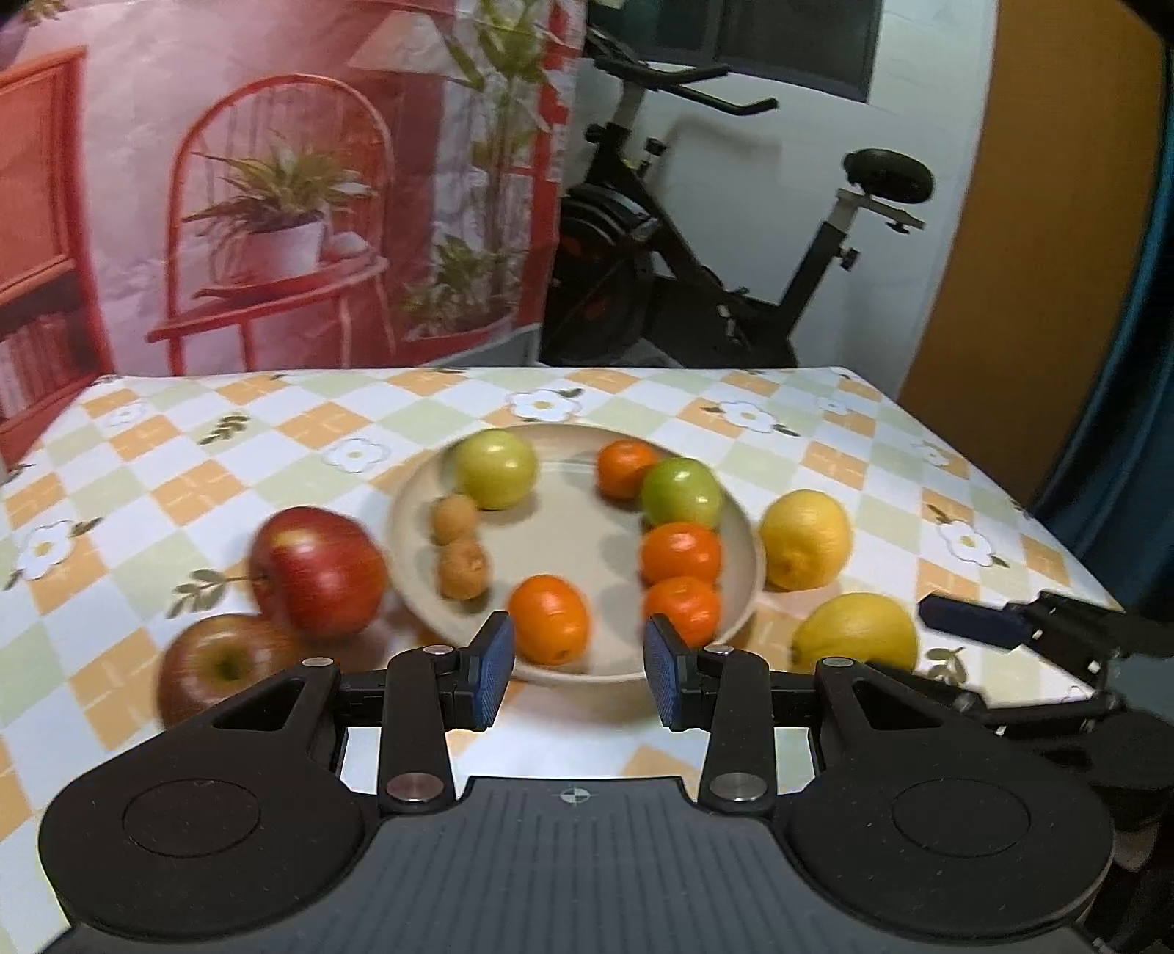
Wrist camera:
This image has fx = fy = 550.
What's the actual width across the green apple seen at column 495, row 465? 4.7 cm
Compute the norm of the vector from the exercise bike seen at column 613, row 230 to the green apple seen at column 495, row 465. 115.4 cm
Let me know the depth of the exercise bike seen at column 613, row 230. 124.9 cm
